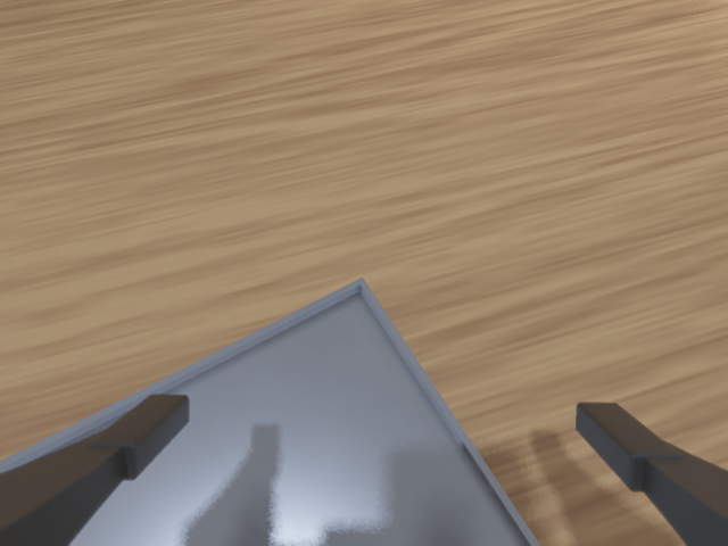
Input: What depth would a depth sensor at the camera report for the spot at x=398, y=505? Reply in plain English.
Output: The range from the camera to the spot at x=398, y=505 is 0.250 meters.
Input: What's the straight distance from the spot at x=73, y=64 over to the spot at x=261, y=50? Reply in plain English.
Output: Going straight from the spot at x=73, y=64 to the spot at x=261, y=50 covers 0.118 meters.
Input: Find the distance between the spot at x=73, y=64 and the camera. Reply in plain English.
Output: Relative to the camera, the spot at x=73, y=64 sits at a depth of 0.369 meters.
